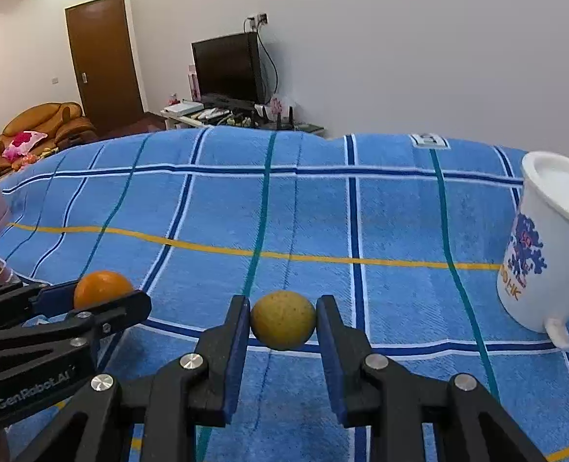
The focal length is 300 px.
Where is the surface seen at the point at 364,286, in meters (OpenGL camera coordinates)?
(0.055, -0.038, -0.198)

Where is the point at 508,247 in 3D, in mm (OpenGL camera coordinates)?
(156, -12, -166)

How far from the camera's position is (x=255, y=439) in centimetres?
12.1

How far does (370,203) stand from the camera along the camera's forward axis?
0.237 metres

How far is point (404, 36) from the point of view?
0.924 meters

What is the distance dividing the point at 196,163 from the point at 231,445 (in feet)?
0.802

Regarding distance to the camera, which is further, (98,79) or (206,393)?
(98,79)

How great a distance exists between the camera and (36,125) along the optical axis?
98.79 inches

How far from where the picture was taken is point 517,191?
211 mm

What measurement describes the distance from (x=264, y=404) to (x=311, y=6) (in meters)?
1.571

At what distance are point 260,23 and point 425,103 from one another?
42.80 inches

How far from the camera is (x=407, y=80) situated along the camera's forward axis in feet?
3.355

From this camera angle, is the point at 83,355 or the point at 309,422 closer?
the point at 83,355

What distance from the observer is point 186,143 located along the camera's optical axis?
296 millimetres

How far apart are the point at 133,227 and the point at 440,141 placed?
0.302 meters

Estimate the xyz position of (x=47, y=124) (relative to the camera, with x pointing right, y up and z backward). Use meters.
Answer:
(-2.850, 1.278, -2.586)

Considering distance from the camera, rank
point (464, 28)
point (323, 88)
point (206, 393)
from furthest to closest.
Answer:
point (323, 88) > point (464, 28) > point (206, 393)

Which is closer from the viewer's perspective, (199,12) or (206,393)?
(206,393)

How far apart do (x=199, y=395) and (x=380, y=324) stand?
0.431 ft

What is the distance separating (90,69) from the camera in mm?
3036

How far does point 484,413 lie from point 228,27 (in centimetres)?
221.9

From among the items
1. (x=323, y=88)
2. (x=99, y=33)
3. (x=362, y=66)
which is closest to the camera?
(x=362, y=66)

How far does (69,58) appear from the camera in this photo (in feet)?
9.057
